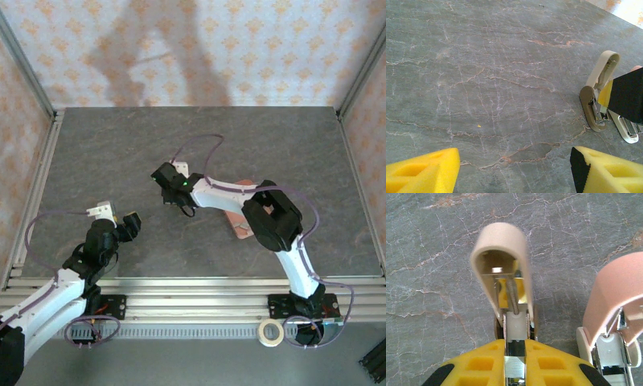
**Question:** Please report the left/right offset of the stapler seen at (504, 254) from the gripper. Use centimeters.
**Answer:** About 0.5 centimetres to the left, I think.

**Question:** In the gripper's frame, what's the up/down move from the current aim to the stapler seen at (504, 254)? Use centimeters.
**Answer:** Shift 5.7 centimetres up to line up.

